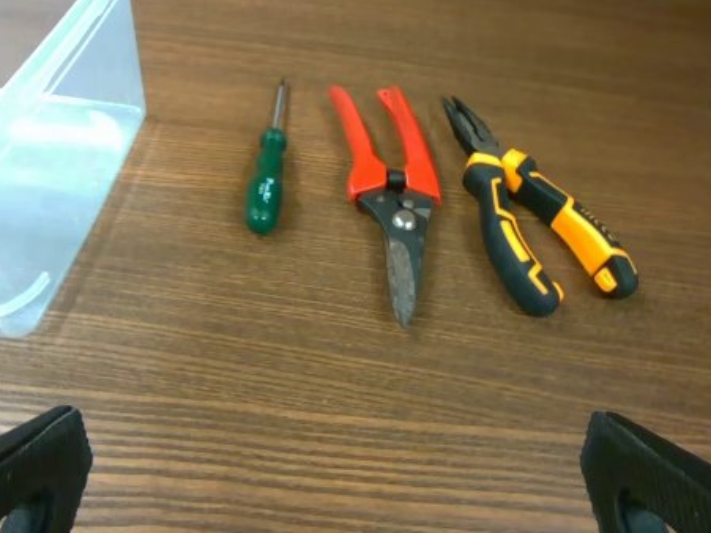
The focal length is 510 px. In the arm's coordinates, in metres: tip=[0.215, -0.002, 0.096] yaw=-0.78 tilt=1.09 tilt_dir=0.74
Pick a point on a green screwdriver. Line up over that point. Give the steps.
Green screwdriver: pixel (264, 186)
Where the gripper would land: below the picture
Error right in the picture ≈ -0.030 m
Error up in the picture ≈ 0.154 m
Picture right, in the arm's axes = (cos(yaw), sin(yaw)) = (cos(-0.78), sin(-0.78)) = (0.711, -0.703)
Picture up, in the arm's axes = (-sin(yaw), cos(yaw)) = (0.703, 0.711)
Move = error right * picture right + error up * picture up = -0.030 * (0.711, -0.703) + 0.154 * (0.703, 0.711) = (0.087, 0.131) m
New position = tip + move = (0.215, -0.002) + (0.087, 0.131) = (0.302, 0.129) m
Distance to move = sqrt(0.087^2 + 0.131^2) = 0.157 m
Lined up before moving (within 0.02 m)? 0.157 >= 0.02, so no
